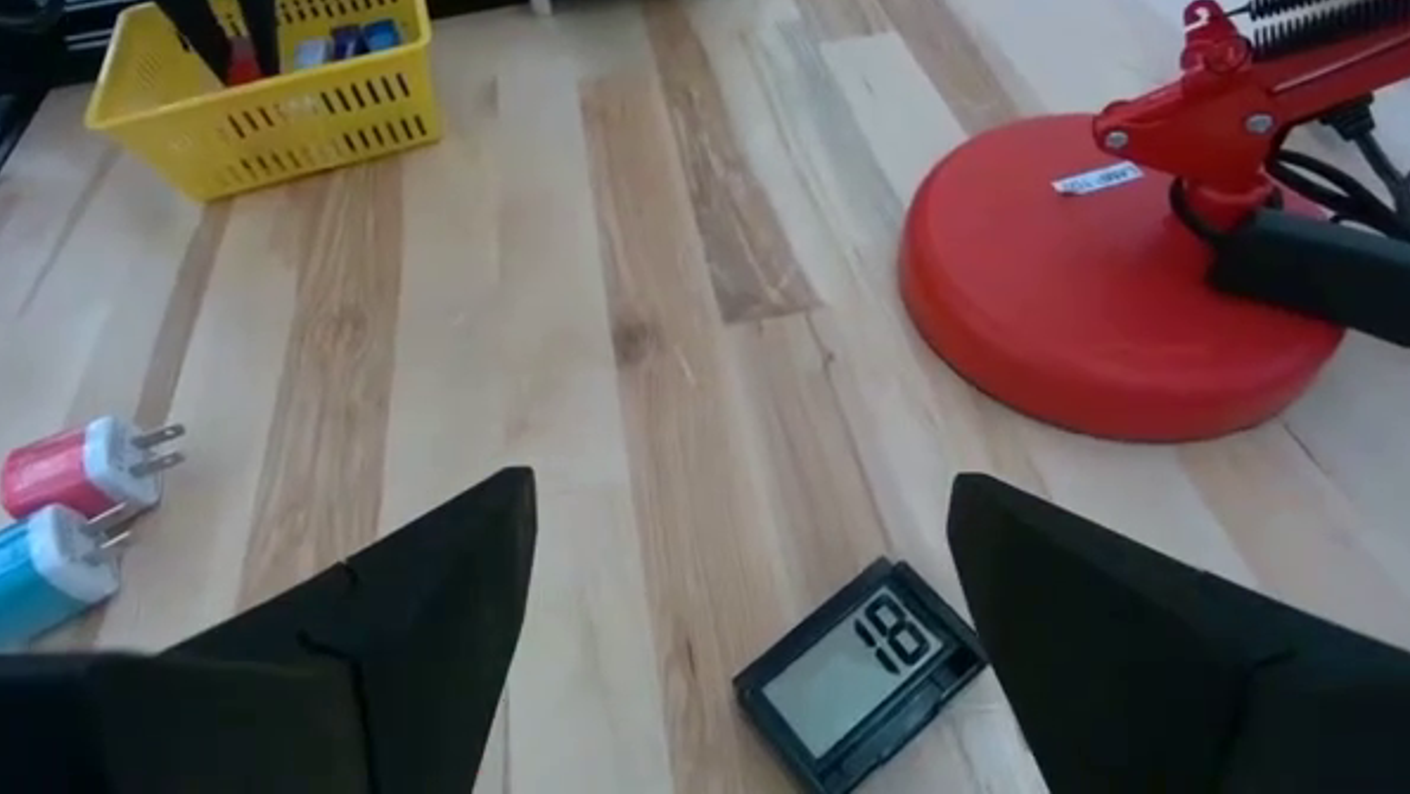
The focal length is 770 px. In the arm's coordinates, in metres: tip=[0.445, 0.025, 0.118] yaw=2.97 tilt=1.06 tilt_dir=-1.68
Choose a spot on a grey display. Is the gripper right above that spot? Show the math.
Grey display: pixel (863, 679)
Spot straight below the gripper: (765, 729)
Offset right in the image ≈ 0.026 m
Offset up in the image ≈ 0.012 m
Image right, in the arm's axes = (cos(yaw), sin(yaw)) = (cos(2.97), sin(2.97)) = (-0.985, 0.171)
Image up, in the arm's axes = (-sin(yaw), cos(yaw)) = (-0.171, -0.985)
Move = offset right × image right + offset up × image up = 0.026 × (-0.985, 0.171) + 0.012 × (-0.171, -0.985) = (-0.028, -0.007) m
Target = tip + move = (0.445, 0.025) + (-0.028, -0.007) = (0.417, 0.018) m
Length of the move = √((-0.028)² + (-0.007)²) = 0.029 m
Lined up (within 0.02 m)? 0.029 ≥ 0.02, so no
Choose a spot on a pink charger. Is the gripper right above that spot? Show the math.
Pink charger: pixel (81, 470)
Spot straight below the gripper: (765, 729)
Offset right in the image ≈ -0.218 m
Offset up in the image ≈ 0.080 m
Image right, in the arm's axes = (cos(yaw), sin(yaw)) = (cos(2.97), sin(2.97)) = (-0.985, 0.171)
Image up, in the arm's axes = (-sin(yaw), cos(yaw)) = (-0.171, -0.985)
Move = offset right × image right + offset up × image up = -0.218 × (-0.985, 0.171) + 0.080 × (-0.171, -0.985) = (0.201, -0.116) m
Target = tip + move = (0.445, 0.025) + (0.201, -0.116) = (0.646, -0.091) m
Length of the move = √(0.201² + (-0.116)²) = 0.232 m
Lined up (within 0.02 m)? 0.232 ≥ 0.02, so no
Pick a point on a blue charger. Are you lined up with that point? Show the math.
Blue charger: pixel (22, 579)
Spot straight below the gripper: (765, 729)
Offset right in the image ≈ -0.221 m
Offset up in the image ≈ 0.043 m
Image right, in the arm's axes = (cos(yaw), sin(yaw)) = (cos(2.97), sin(2.97)) = (-0.985, 0.171)
Image up, in the arm's axes = (-sin(yaw), cos(yaw)) = (-0.171, -0.985)
Move = offset right × image right + offset up × image up = -0.221 × (-0.985, 0.171) + 0.043 × (-0.171, -0.985) = (0.210, -0.080) m
Target = tip + move = (0.445, 0.025) + (0.210, -0.080) = (0.655, -0.055) m
Length of the move = √(0.210² + (-0.080)²) = 0.225 m
Lined up (within 0.02 m)? 0.225 ≥ 0.02, so no
